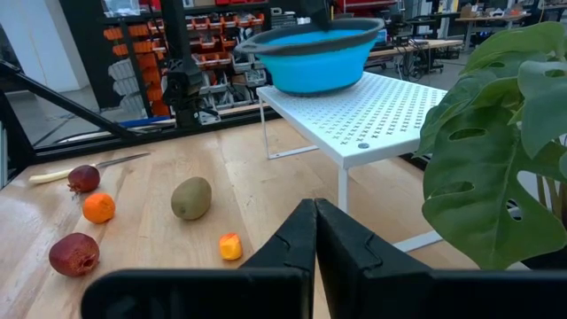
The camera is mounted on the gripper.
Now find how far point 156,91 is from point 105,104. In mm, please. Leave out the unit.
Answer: 1778
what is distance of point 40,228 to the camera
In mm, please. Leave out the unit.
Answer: 416
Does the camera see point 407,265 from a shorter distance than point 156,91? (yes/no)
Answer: yes
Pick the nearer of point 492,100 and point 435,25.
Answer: point 492,100
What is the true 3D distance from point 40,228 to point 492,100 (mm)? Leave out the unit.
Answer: 558
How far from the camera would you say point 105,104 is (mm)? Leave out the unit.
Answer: 3833
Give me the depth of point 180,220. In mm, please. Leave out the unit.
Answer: 405
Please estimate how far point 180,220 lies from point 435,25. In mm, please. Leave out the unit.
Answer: 5827
